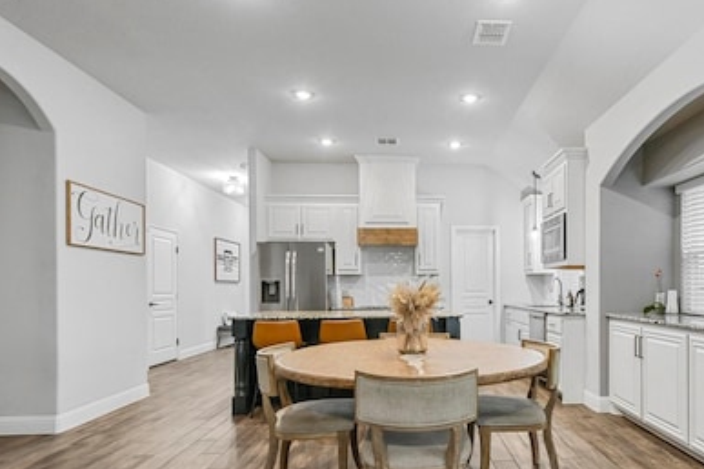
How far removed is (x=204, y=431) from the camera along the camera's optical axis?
160 inches

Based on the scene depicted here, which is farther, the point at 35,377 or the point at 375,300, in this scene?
the point at 375,300

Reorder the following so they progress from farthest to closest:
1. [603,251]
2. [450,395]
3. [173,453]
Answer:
[603,251], [173,453], [450,395]

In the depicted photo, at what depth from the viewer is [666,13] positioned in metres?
2.92

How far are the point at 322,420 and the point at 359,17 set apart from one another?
2.53 meters

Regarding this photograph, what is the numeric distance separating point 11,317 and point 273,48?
2779mm

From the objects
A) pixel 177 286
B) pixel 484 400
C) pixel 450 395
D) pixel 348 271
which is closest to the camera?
pixel 450 395

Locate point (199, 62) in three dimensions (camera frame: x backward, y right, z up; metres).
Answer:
(-4.43, -1.14, 1.31)

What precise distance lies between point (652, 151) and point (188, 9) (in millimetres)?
3704

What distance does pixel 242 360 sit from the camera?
15.2 ft

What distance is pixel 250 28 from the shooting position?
3789mm

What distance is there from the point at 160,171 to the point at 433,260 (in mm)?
4168

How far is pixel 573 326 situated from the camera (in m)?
4.49

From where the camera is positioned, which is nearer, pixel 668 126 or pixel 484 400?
pixel 484 400

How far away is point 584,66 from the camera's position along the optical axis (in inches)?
150

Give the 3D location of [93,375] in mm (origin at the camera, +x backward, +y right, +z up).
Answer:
(-4582, -2113, -1202)

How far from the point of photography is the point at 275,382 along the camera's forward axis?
2.70 m

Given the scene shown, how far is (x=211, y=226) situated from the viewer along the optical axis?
9.66 meters

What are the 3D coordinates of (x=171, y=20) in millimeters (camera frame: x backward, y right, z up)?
(-3774, -1134, 1373)

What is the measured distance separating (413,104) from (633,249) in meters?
2.47

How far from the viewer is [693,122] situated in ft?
12.0

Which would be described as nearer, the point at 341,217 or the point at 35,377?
the point at 35,377

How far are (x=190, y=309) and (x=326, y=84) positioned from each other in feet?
17.3
